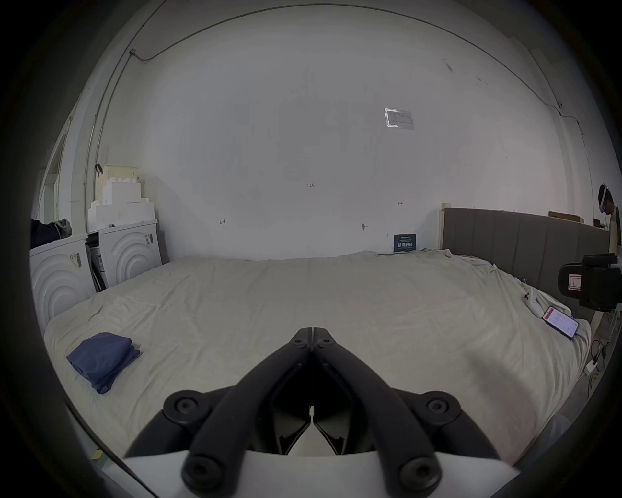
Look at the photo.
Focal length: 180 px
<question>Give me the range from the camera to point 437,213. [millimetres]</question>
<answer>1134 millimeters from the camera.</answer>
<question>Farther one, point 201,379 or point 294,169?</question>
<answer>Point 294,169, it's more distant.</answer>
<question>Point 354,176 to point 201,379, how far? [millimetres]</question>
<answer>1231 millimeters</answer>
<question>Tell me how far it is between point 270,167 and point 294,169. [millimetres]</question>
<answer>Approximately 164 millimeters.</answer>
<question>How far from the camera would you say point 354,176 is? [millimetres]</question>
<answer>Its depth is about 1117 millimeters.</answer>
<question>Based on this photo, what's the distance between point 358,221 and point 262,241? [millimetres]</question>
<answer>About 659 millimeters apart.</answer>
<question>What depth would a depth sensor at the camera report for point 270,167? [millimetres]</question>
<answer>About 1121 millimeters.</answer>
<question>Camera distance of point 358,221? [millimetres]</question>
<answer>Close to 1176 millimeters.</answer>
